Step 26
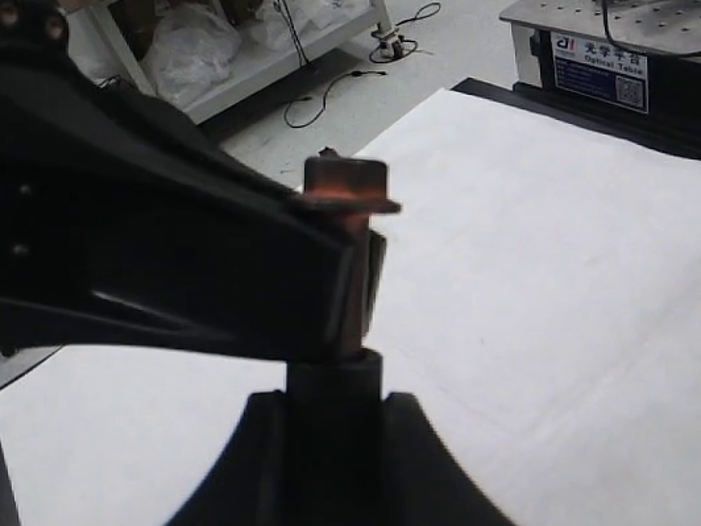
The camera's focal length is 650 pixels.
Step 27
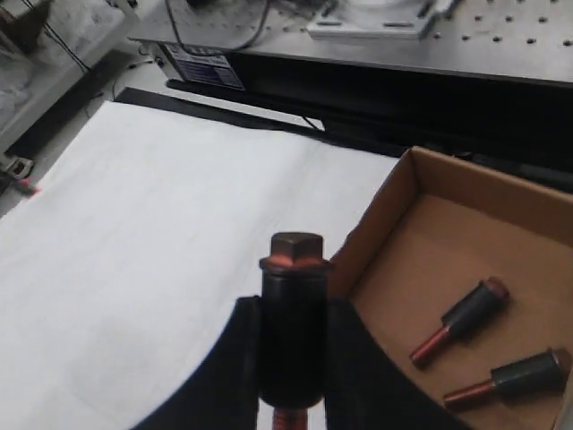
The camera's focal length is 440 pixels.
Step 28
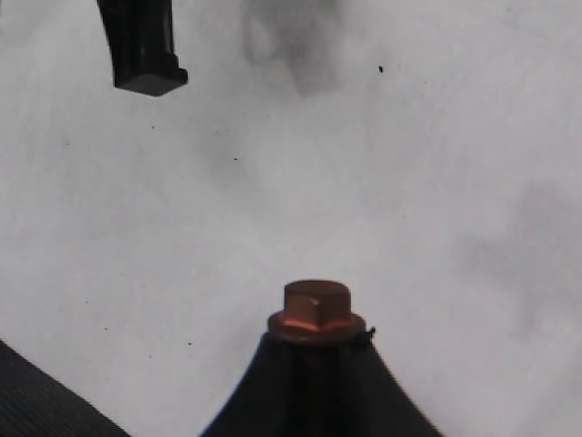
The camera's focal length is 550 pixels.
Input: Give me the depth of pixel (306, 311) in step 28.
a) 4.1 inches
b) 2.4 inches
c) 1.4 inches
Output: a
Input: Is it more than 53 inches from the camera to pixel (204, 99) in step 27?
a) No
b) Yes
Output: a
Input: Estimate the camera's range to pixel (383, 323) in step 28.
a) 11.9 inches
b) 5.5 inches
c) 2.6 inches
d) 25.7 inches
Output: a
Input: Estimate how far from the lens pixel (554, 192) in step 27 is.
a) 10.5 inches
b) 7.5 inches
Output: a
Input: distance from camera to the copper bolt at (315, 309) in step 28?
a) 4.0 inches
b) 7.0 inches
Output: a
